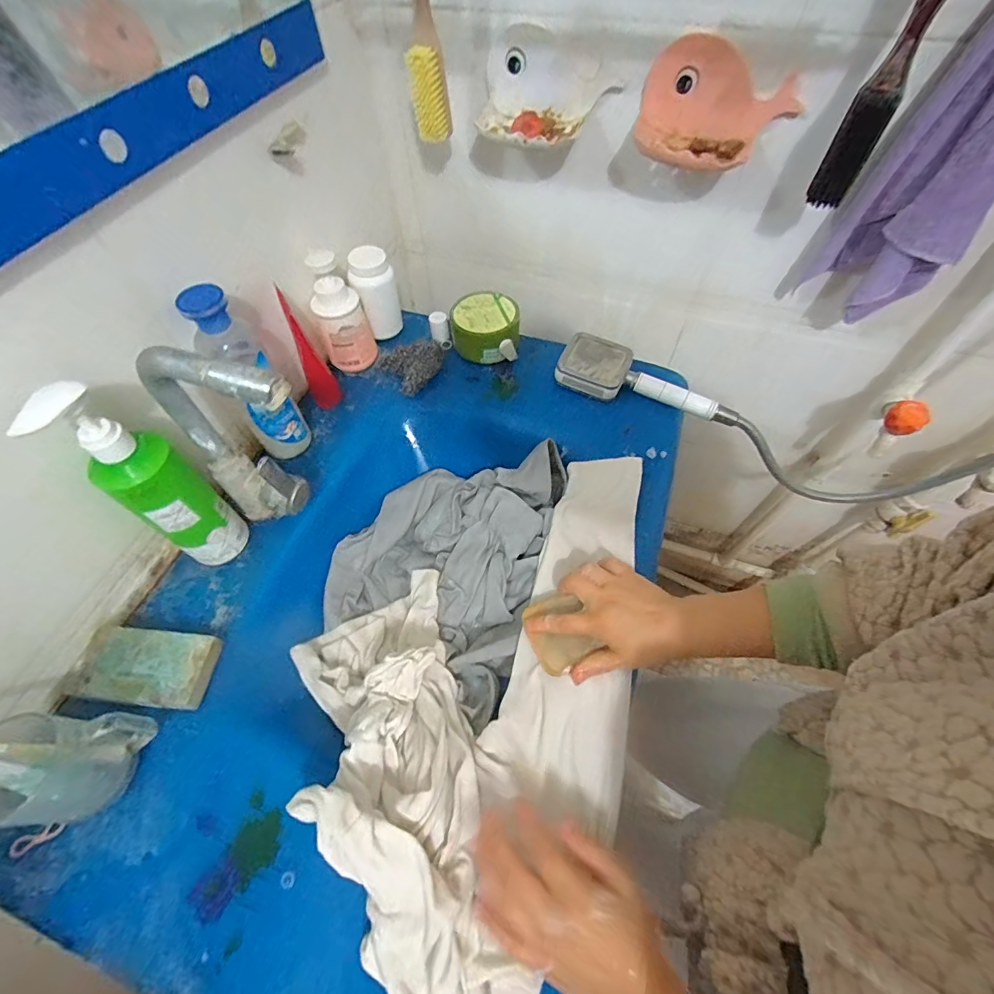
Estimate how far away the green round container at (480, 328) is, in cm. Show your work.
Edges: (485, 291), (485, 365)
Actual span: about 11.4 cm
Span in pixels = 365 - 291 = 74 px
Focal length: about 460 px
Distance = focal length * actual span / span in pixels = 460 * 11.4 / 74 = 70.9 cm
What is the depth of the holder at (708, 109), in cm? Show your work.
Edges: (639, 105), (804, 106)
Actual span: about 18.1 cm
Span in pixels = sqrt((804 - 639)^2 + (106 - 105)^2) = 165 px
Distance = focal length * actual span / span in pixels = 460 * 18.1 / 165 = 50.5 cm
